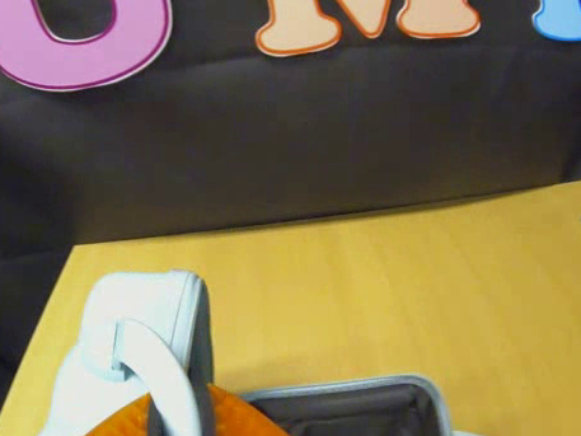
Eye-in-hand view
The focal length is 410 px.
What distance separates the table seen at (x=389, y=303) from the camera? (Unit: inches)
=> 21.6 inches
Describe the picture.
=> A pale object with a curved strap, something orange and a dark container with a light rim sit on a wooden surface in front of a dark backdrop with colourful letters.
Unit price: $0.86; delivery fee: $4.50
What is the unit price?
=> $0.86
Can you tell how far the point at (x=42, y=56) is from the camera? (Unit: inches)
=> 16.5 inches
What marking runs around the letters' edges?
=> A thin darker outline
Find the distance between the point at (x=141, y=104) and the camera. (Unit: inches)
=> 19.5 inches
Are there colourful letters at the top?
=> Yes, parts of several colourful letters are visible along the top.
